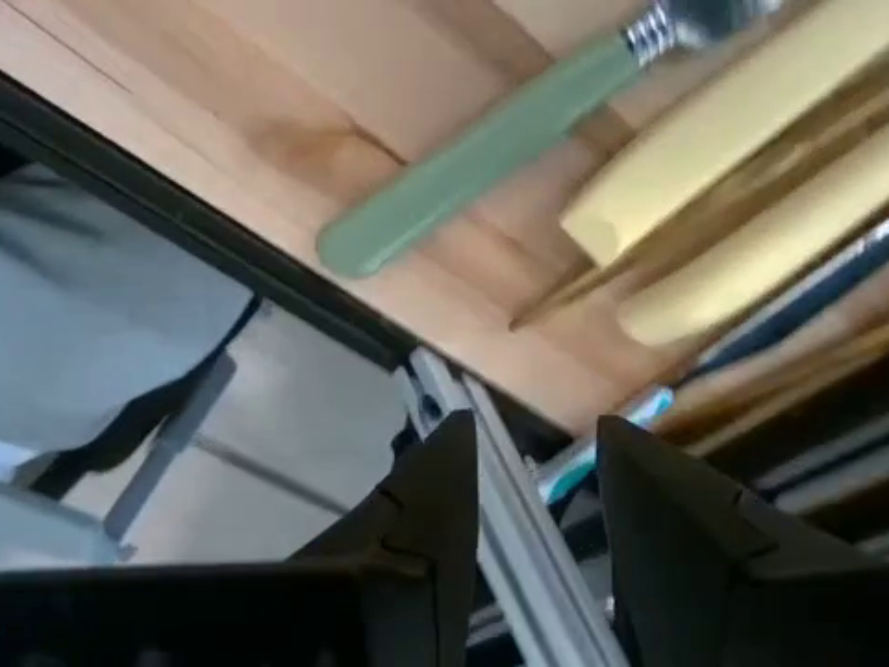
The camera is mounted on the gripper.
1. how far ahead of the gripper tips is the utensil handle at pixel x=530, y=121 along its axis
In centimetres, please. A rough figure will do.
Around 5 centimetres forward.
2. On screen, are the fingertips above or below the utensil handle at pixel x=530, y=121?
In the camera image, the fingertips are below the utensil handle at pixel x=530, y=121.
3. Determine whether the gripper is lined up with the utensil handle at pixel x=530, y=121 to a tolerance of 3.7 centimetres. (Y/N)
N
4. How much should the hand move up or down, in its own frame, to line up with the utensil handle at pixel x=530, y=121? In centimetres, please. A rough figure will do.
Go 5 centimetres up.
